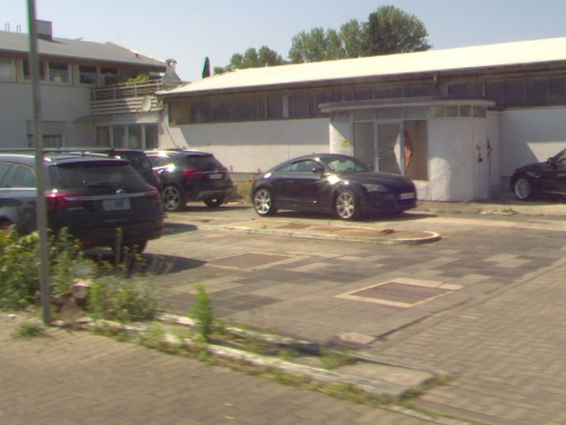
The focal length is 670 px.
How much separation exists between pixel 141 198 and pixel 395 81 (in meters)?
13.4

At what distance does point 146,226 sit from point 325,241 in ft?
10.3

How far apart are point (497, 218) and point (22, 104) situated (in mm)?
22766

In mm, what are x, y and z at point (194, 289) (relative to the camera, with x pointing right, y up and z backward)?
(-887, -771, -7437)

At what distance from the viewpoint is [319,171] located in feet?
46.0

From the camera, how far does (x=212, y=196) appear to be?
17654 millimetres

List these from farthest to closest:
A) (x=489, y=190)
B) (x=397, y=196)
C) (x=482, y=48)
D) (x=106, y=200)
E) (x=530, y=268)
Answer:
(x=482, y=48), (x=489, y=190), (x=397, y=196), (x=106, y=200), (x=530, y=268)

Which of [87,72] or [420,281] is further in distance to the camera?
[87,72]

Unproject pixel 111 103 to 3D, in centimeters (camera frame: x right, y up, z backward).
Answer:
(-733, 467, -3125)

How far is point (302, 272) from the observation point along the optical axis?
27.2ft

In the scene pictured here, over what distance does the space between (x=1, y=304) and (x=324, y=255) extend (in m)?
4.11

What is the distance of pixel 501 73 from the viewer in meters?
18.4

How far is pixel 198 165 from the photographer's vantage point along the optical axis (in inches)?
687

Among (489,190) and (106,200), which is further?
(489,190)

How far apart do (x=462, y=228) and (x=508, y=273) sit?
13.5ft

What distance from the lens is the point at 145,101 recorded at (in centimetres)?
2876

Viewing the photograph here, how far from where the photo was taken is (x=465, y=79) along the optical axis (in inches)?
755

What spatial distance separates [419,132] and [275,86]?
614 centimetres

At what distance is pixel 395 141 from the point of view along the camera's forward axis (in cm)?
1931

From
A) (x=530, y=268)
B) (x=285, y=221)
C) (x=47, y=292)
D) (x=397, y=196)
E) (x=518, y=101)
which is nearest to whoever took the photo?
(x=47, y=292)

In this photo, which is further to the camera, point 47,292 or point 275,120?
point 275,120

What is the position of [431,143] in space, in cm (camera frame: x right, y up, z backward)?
(366, 164, -1616)

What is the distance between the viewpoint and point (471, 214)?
14349 mm
